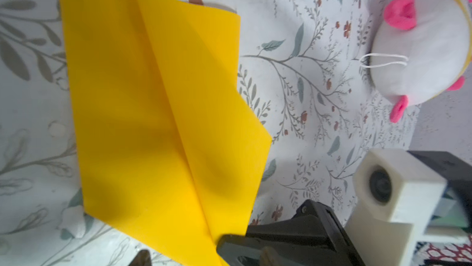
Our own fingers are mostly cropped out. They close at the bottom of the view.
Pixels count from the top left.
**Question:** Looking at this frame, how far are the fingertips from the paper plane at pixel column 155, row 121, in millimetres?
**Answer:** I'd put it at 70 mm.

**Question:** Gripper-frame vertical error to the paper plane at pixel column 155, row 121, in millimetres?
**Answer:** Shift 48 mm up.

